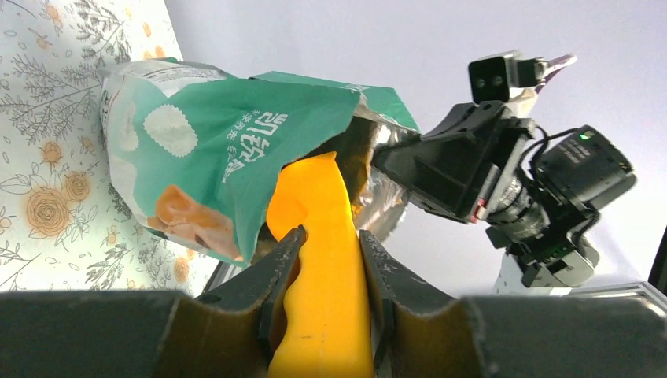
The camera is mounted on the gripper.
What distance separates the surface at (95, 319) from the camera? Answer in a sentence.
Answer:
In camera coordinates, the surface at (95, 319) has a depth of 3.2 cm.
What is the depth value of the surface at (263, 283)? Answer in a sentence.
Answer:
In this image, the depth of the surface at (263, 283) is roughly 8.5 cm.
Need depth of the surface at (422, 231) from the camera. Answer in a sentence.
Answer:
The surface at (422, 231) sits 78.6 cm from the camera.
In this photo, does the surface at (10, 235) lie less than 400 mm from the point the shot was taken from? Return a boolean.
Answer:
True
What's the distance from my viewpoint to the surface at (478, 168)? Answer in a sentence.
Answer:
The surface at (478, 168) lies at roughly 26.7 cm from the camera.
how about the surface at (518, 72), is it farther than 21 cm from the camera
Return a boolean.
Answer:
True
